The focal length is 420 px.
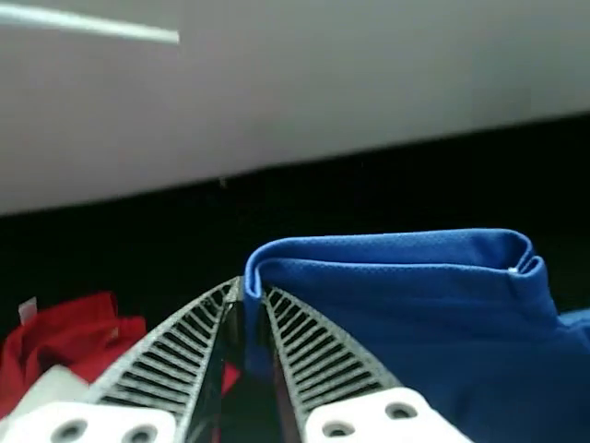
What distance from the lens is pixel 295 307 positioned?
11.1 cm

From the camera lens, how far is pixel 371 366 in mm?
89

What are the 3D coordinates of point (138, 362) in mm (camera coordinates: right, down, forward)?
(-31, 31, 91)

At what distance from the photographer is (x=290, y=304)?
0.112 m

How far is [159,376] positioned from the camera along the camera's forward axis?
8.7 centimetres

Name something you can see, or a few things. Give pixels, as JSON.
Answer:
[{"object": "red shirt", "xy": [64, 337]}, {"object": "pale wall", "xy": [277, 83]}]

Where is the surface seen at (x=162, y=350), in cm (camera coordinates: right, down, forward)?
(-2.7, 3.0, 9.5)

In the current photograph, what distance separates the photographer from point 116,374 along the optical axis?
85 mm

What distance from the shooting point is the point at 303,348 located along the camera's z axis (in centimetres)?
9.5

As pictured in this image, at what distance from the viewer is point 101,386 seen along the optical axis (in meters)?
0.082

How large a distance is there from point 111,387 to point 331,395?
0.141ft

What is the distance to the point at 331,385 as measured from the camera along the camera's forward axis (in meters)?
0.084
